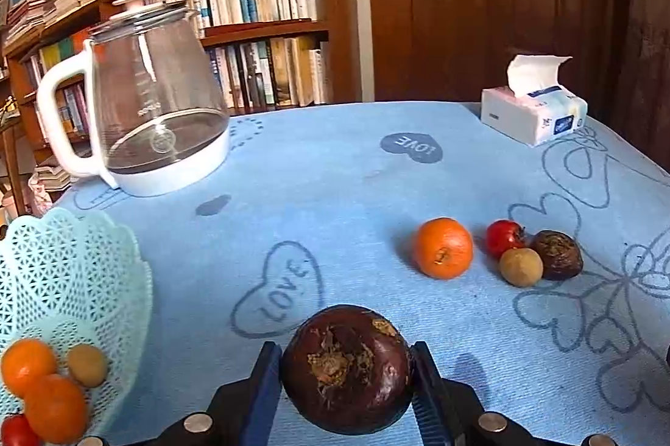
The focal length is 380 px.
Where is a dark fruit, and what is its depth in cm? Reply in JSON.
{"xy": [346, 367], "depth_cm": 10.6}
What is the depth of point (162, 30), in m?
0.275
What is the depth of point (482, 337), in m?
0.202
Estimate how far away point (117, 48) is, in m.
0.263
